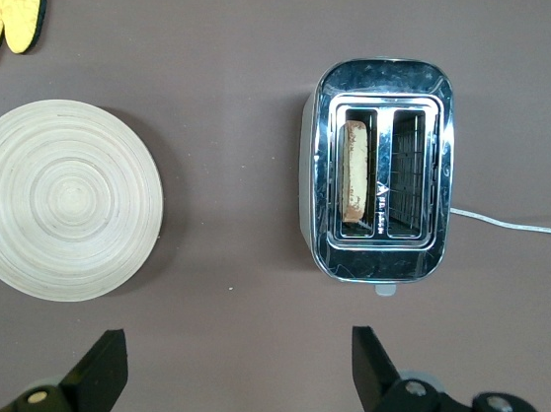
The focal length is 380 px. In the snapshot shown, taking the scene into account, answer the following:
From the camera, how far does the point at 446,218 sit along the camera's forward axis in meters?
0.427

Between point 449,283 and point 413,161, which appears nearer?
point 413,161

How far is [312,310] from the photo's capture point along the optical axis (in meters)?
0.620

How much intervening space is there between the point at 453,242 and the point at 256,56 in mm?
424

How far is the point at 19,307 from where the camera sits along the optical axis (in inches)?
24.26

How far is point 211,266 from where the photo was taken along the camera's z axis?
61.1 centimetres

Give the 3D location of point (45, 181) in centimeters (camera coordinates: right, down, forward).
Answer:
(-35.7, -3.8, 58.0)

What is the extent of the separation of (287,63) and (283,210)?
225 mm

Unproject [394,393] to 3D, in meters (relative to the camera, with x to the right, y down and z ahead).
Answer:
(0.032, 0.051, 0.106)

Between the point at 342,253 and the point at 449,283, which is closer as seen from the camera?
the point at 342,253

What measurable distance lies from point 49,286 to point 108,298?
0.088 meters

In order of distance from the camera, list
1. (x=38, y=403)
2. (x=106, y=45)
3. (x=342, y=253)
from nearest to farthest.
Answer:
(x=38, y=403) → (x=342, y=253) → (x=106, y=45)

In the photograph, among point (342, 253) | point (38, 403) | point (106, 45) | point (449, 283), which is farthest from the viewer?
point (449, 283)

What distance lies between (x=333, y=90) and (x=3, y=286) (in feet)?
1.984

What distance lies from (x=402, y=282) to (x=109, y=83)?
0.507m

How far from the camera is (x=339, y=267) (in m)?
0.429

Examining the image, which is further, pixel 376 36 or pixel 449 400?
pixel 376 36

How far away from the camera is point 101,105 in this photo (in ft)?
1.908

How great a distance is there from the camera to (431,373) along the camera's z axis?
63.6 cm

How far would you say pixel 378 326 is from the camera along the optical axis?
62.5 centimetres

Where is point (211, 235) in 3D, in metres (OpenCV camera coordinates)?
(-0.101, 0.046, 0.605)

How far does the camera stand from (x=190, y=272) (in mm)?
612

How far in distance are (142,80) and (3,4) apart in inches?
9.02
